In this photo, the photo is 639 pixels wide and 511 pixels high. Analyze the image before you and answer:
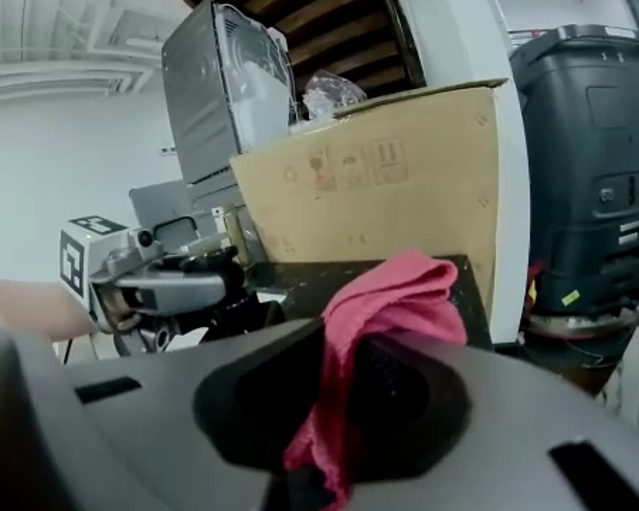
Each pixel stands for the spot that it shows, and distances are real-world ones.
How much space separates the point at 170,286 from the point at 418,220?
335 mm

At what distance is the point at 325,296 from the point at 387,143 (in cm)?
25.3

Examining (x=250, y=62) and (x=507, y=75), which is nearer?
(x=507, y=75)

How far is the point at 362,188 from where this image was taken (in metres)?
0.330

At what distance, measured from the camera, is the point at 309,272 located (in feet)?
1.435

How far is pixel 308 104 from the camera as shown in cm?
43.9

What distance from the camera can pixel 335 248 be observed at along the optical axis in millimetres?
430

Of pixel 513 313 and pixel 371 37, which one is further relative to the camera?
pixel 371 37

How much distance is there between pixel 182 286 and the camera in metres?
0.159

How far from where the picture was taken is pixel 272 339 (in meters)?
0.091

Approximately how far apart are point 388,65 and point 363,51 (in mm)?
321

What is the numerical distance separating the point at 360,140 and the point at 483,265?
12.13 inches

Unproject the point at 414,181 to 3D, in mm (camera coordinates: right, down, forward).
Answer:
(143, -109, 289)

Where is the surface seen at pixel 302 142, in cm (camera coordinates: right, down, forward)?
(-3.2, -18.9, 32.7)

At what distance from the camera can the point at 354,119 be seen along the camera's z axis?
0.268 m

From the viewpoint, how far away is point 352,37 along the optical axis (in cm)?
113.8

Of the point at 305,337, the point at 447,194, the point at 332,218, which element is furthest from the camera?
the point at 332,218

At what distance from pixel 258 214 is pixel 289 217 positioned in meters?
0.093

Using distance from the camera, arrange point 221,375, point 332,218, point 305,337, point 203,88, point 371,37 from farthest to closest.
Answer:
1. point 371,37
2. point 203,88
3. point 332,218
4. point 305,337
5. point 221,375

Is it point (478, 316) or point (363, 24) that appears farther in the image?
point (363, 24)

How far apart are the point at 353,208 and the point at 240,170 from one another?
275 millimetres

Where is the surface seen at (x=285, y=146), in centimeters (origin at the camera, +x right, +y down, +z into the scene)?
(-6.4, -19.2, 34.8)

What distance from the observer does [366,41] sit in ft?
3.994
